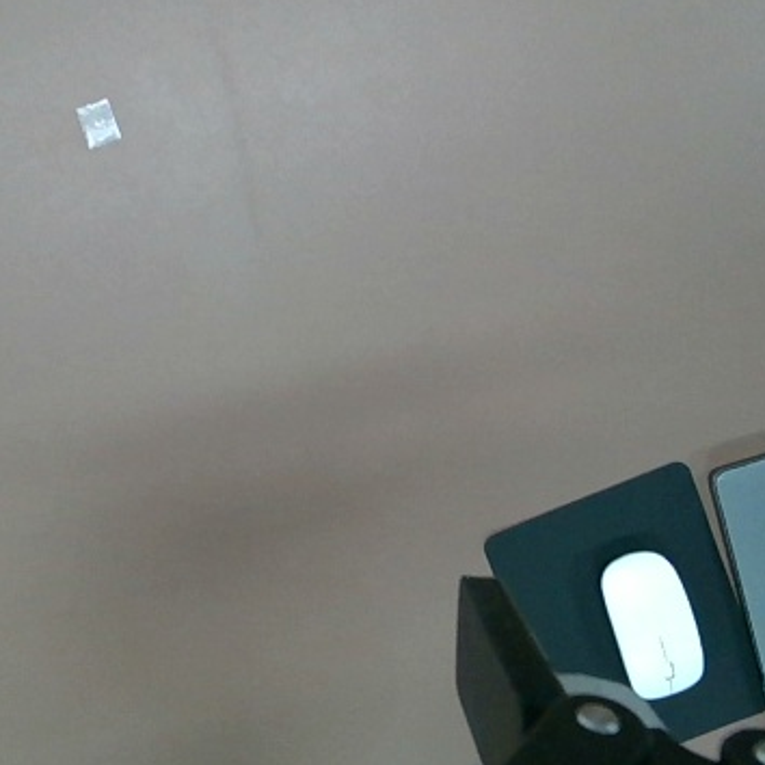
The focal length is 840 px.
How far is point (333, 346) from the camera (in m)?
0.602
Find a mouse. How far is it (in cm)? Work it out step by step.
Pixel: (655, 616)
Edges: (631, 554), (675, 692)
Size in the image = sqrt((675 - 631)^2 + (692 - 554)^2) = 145 px
Physical size: about 10.9 cm
Distance from the camera = focal length * physical size / size in the image = 840 * 10.9 / 145 = 63.1 cm
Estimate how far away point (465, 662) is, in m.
0.140
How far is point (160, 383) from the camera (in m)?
0.602
